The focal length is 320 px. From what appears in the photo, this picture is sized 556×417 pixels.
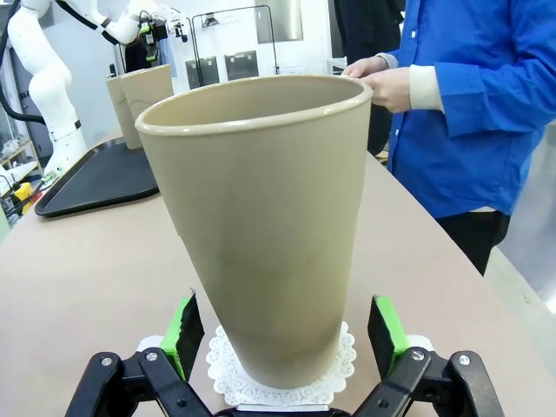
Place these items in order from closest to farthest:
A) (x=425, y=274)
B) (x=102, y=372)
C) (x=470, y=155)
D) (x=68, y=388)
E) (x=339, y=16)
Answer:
(x=102, y=372) < (x=68, y=388) < (x=425, y=274) < (x=470, y=155) < (x=339, y=16)

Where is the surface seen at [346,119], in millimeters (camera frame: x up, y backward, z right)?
(28, -86, 18)

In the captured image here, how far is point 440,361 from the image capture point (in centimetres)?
8.6

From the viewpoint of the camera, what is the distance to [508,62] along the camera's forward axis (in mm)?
371

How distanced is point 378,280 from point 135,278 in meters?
0.215

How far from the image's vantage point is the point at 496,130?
415 mm

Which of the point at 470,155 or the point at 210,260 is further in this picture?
the point at 470,155

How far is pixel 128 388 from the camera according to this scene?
85mm

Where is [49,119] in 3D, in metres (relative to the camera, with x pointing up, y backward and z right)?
(0.299, -0.744, -0.715)

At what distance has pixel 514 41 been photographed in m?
0.333

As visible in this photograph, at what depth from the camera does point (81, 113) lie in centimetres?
356.9

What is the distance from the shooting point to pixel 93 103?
3562 mm

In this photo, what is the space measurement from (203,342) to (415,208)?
9.51 inches

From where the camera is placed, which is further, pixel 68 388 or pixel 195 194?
pixel 68 388

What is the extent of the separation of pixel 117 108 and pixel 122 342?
0.512 m

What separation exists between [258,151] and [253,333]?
8.7 cm

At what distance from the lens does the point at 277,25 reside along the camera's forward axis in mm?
3537

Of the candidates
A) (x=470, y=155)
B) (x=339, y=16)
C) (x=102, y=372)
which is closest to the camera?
(x=102, y=372)

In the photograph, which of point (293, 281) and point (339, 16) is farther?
point (339, 16)

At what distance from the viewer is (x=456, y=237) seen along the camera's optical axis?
0.545 meters

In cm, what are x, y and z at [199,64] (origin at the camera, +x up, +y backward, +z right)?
(194.0, -360.5, -106.4)

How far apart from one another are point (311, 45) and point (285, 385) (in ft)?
14.150

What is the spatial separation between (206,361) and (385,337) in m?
0.133
